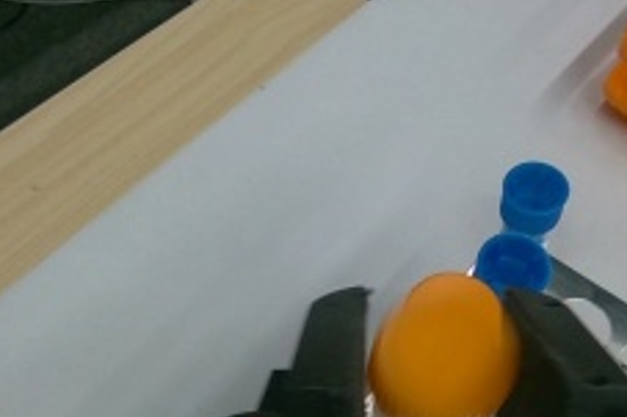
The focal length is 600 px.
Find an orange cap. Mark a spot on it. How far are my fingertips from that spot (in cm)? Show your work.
Where the fingertips would meet: at (429, 338), depth ~ 11.4 cm
Orange cap: at (446, 354), depth ~ 9.0 cm
Forward = object depth - fingertip depth = 9.0 - 11.4 = -2.4 cm
Right of the fingertips ~ 0.0 cm
Down from the fingertips ~ 0.1 cm
Distance = sqrt(forward**2 + right**2 + down**2) = sqrt((-2.4)**2 + 0.0**2 + 0.1**2) = 2.4 cm
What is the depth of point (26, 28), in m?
1.247
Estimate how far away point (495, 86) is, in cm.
33.9
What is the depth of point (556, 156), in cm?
31.8
